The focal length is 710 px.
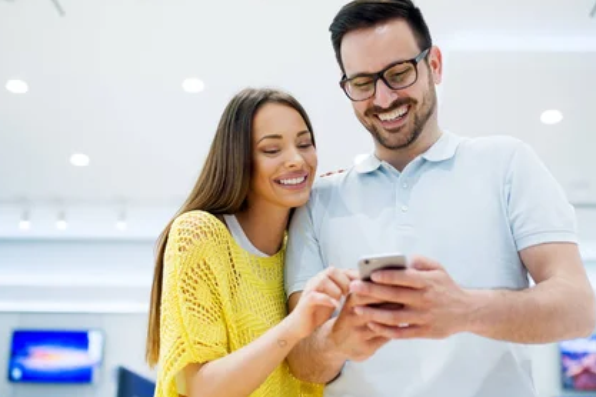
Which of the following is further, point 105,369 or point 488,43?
point 105,369

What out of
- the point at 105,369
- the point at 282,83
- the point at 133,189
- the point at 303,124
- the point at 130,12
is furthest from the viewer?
the point at 105,369

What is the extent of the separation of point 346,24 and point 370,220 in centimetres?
49

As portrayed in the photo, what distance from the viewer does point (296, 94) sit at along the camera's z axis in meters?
5.52

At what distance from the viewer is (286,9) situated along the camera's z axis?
4.43m

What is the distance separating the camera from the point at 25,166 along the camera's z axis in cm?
697

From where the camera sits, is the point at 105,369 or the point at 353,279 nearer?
the point at 353,279

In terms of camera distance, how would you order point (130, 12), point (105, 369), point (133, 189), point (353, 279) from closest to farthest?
point (353, 279) → point (130, 12) → point (133, 189) → point (105, 369)

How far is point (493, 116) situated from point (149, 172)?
11.1 ft

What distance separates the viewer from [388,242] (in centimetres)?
148

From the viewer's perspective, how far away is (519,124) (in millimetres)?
5703

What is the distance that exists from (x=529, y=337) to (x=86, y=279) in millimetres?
8732

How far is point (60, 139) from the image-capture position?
6.28m

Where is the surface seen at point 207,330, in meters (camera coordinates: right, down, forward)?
(-0.18, 0.26, 1.38)

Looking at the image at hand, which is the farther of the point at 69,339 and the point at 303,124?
the point at 69,339

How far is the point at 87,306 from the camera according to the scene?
9.22m

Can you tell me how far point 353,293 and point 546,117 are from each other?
4.80 metres

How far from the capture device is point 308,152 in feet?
5.81

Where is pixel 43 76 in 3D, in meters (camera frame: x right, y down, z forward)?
(-1.85, -0.89, 5.21)

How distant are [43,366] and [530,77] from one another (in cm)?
694

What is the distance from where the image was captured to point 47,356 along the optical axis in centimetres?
896

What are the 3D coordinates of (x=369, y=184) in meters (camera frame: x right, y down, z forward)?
(0.16, -0.03, 1.61)

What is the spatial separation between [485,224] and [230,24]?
138 inches
